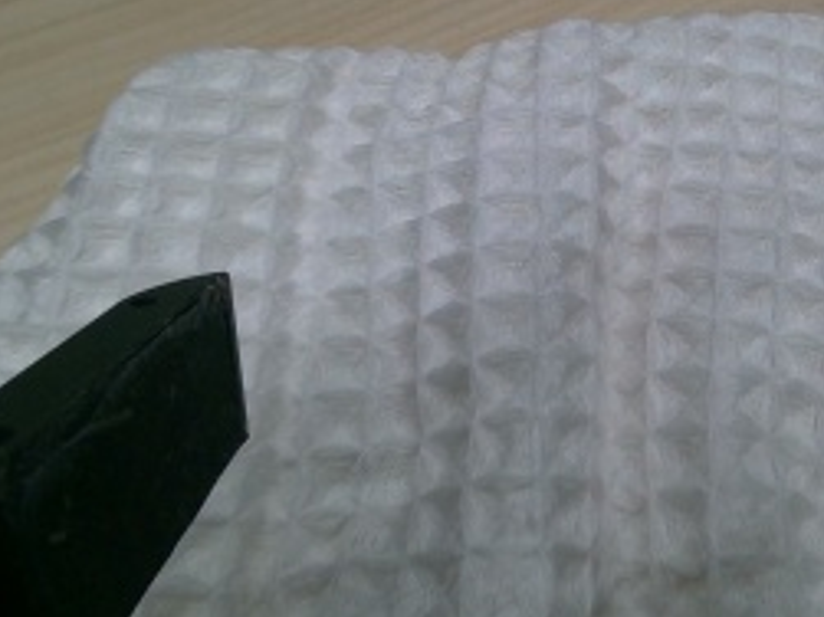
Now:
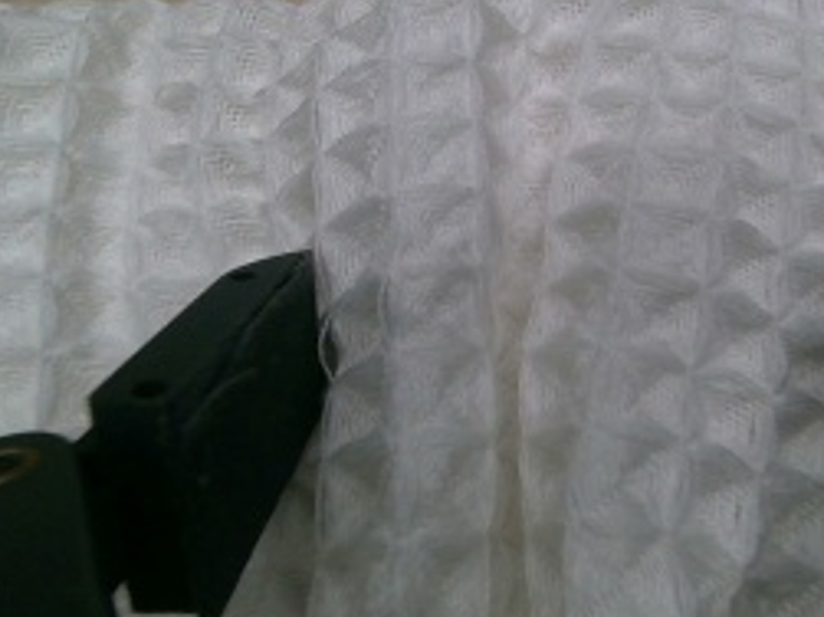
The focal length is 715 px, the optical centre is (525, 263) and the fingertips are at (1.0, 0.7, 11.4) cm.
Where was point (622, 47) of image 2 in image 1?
[703, 110]
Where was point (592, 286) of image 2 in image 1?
[697, 279]
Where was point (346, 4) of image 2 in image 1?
[498, 64]
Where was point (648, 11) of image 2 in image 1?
[719, 84]
